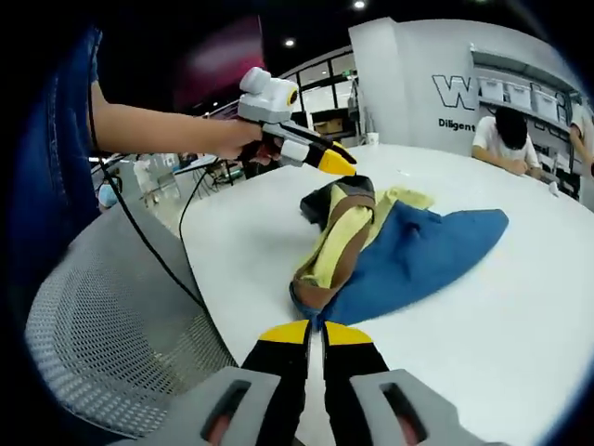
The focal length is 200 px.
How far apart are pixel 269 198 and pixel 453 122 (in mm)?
2812

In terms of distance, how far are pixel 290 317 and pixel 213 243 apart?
0.235 metres

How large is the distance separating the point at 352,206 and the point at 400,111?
2794 mm

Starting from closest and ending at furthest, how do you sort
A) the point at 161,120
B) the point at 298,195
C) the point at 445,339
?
the point at 445,339, the point at 161,120, the point at 298,195

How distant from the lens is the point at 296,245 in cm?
29.5

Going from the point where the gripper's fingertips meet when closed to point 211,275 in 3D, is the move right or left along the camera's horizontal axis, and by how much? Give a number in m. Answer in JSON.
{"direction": "left", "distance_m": 0.156}

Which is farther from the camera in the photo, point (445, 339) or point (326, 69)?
point (326, 69)

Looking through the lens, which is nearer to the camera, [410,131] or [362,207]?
[362,207]

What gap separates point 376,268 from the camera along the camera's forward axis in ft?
0.717

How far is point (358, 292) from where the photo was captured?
0.194 meters

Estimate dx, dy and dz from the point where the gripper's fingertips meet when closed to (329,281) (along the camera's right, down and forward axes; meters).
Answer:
(0.012, -0.004, 0.071)

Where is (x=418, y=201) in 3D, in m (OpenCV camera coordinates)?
(0.157, -0.044, 0.246)

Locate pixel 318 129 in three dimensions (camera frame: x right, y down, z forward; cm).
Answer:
(15.5, -146.9, 253.9)

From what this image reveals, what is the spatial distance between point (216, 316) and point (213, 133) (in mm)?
241

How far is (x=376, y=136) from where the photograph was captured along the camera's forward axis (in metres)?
1.021

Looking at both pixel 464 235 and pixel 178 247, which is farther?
pixel 178 247

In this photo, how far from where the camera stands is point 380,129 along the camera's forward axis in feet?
8.073

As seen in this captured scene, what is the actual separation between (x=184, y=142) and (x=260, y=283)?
23.1 cm

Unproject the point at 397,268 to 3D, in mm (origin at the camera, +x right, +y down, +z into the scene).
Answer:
(106, 42, 213)

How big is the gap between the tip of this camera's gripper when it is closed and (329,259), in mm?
83

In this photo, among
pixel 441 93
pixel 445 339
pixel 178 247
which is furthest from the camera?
pixel 441 93

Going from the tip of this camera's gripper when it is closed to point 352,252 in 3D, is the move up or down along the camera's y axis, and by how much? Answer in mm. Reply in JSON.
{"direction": "up", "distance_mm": 34}

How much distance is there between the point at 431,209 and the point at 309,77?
4992mm

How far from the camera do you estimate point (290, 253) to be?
0.281m

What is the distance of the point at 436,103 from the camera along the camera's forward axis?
1825mm

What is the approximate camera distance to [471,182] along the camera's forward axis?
0.427 m

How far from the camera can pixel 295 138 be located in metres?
0.237
